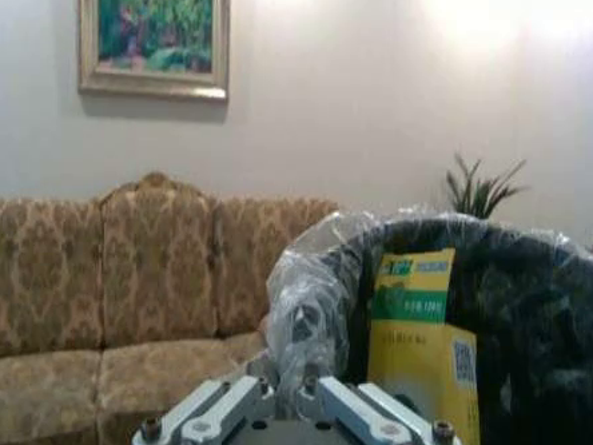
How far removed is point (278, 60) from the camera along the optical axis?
2574 millimetres

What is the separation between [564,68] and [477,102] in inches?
20.48

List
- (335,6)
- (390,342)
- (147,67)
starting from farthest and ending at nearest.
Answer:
(335,6), (147,67), (390,342)

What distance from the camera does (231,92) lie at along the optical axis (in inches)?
97.33

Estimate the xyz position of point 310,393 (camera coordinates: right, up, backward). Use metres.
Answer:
(0.005, -0.057, -0.193)

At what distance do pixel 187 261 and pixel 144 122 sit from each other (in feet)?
2.123

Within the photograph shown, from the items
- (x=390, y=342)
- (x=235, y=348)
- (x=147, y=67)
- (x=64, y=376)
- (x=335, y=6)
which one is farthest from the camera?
(x=335, y=6)

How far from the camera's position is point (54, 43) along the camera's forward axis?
2.088m

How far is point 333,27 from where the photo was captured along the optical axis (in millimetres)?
2707

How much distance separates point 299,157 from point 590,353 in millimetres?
2424

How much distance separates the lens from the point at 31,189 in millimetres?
2064

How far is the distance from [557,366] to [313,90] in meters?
2.490

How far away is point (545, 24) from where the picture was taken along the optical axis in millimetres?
3072

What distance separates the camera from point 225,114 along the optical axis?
2464mm

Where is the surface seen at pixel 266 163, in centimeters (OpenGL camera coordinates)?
(-19.0, 26.3, -257.8)

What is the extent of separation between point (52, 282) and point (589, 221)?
3.088 metres

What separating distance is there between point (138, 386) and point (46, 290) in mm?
668

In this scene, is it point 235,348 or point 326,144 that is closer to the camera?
point 235,348

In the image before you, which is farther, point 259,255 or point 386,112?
point 386,112

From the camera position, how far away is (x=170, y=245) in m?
2.068

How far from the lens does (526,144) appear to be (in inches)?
128.47

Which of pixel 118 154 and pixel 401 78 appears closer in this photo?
pixel 118 154

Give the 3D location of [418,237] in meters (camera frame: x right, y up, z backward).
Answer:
(0.083, -0.007, -0.310)
